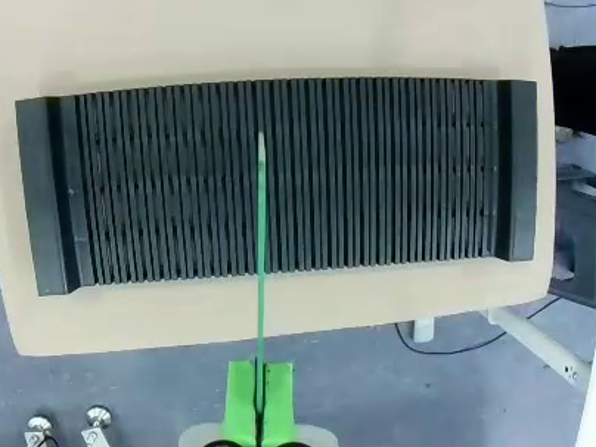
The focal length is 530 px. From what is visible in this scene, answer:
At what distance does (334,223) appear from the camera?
0.491 metres

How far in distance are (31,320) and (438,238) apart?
419 mm

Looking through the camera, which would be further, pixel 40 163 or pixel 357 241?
pixel 357 241

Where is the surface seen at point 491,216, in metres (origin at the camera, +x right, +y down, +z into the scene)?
(0.196, -0.009, 0.509)

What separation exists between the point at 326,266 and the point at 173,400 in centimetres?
117.4

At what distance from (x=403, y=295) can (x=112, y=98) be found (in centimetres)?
34.3

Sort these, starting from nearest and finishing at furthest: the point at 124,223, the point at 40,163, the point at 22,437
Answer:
the point at 40,163
the point at 124,223
the point at 22,437

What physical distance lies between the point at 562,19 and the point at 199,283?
1.466m

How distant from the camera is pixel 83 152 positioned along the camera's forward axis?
1.452 feet

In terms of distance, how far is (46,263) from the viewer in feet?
1.411

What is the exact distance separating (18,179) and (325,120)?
0.975 feet

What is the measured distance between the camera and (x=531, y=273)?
0.557 metres

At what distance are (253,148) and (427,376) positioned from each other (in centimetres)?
134.5

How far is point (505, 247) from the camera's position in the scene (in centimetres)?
50.6

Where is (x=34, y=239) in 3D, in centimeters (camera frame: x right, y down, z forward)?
(-23.1, 1.3, 42.5)

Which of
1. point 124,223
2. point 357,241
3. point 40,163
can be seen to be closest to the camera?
point 40,163

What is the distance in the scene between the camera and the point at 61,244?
43.1 centimetres

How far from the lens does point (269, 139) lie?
0.466 metres

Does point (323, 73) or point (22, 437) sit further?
point (22, 437)

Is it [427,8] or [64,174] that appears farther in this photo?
[427,8]

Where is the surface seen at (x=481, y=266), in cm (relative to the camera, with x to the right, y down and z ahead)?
(19.8, 4.4, 54.3)

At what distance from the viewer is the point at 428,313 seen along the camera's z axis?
0.547 meters

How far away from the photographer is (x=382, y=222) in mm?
496
